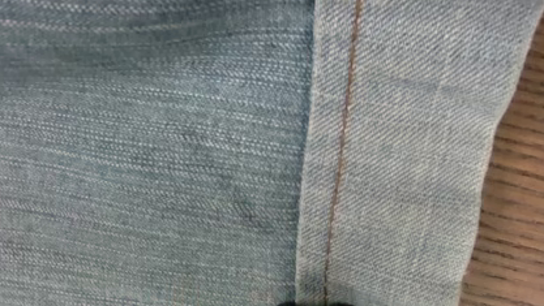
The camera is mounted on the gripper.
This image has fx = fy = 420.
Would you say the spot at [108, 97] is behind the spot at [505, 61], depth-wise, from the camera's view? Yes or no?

Yes

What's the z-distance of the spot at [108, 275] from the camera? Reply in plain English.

11.0 centimeters, roughly.

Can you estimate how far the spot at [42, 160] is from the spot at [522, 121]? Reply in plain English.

roughly 10.8 centimeters

